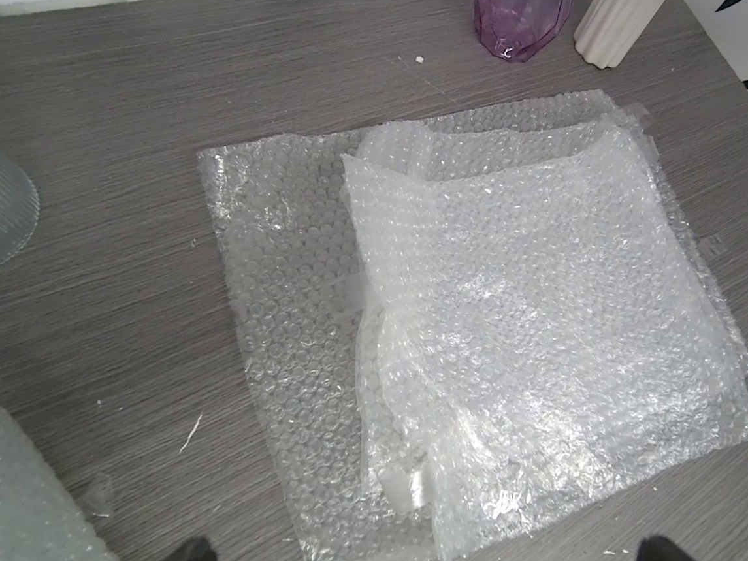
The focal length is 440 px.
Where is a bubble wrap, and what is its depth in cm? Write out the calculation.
Position in the image: (561, 371)
Edges: (479, 137), (604, 496)
Size in pixels = √((604 - 479)² + (496 - 137)²) = 380 px
Actual size ≈ 29.6 cm
Distance = focal length · actual size / size in pixels = 440 · 29.6 / 380 = 34.3 cm
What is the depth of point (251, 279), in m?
0.311
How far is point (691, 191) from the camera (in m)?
0.456
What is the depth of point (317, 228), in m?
0.334
